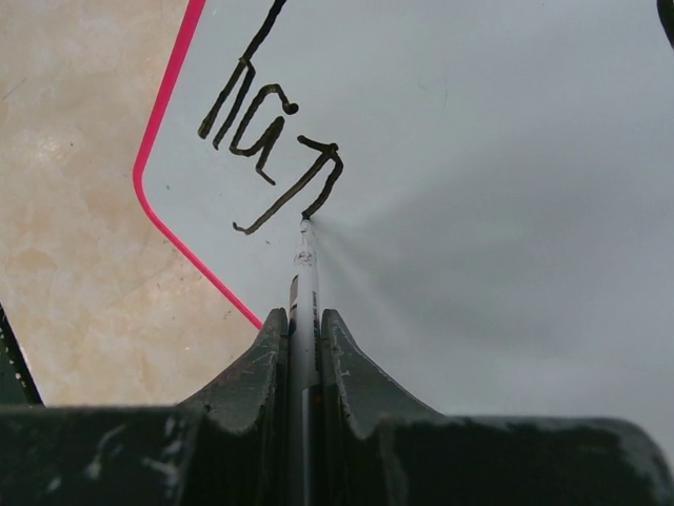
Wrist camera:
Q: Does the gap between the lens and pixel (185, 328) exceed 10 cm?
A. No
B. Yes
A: B.
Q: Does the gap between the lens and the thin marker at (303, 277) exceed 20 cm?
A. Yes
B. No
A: B.
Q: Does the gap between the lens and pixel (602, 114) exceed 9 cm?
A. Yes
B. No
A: A.
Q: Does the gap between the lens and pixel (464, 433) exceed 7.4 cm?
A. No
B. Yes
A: A.
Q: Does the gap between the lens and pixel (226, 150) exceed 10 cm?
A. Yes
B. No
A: A.
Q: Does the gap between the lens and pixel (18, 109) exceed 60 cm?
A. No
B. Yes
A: A.
